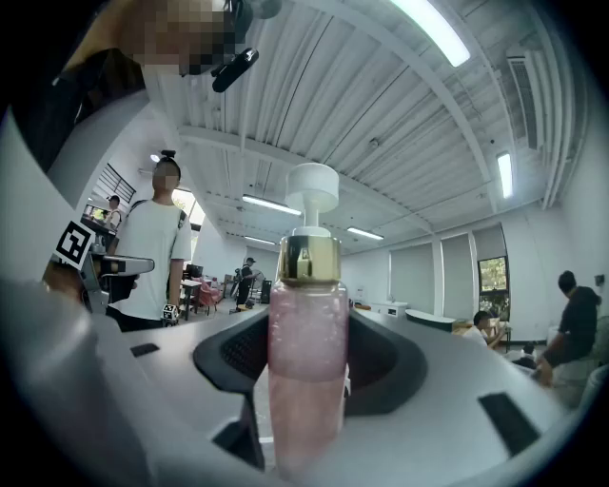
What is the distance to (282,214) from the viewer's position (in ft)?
12.391

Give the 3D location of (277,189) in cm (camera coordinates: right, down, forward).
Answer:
(-60.7, -102.0, 279.0)

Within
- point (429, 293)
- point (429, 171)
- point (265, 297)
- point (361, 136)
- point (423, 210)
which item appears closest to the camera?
point (361, 136)

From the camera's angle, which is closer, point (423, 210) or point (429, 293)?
point (423, 210)

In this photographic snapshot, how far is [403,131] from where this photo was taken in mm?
1239

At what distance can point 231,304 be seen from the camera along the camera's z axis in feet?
14.850

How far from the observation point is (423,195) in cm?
220.6

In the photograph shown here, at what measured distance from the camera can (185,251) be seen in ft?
2.467

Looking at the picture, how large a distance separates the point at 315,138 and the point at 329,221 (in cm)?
248.0

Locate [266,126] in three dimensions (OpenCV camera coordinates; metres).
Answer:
(-0.501, -1.401, 1.479)

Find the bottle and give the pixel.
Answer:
[307, 341]

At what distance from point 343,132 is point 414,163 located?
111.1cm

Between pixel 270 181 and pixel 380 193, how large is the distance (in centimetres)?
202.6

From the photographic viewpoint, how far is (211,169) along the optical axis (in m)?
2.248

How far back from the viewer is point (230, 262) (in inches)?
242.45

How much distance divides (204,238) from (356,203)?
259.00 inches

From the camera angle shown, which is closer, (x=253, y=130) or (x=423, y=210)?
(x=253, y=130)

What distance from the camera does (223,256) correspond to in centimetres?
608.2
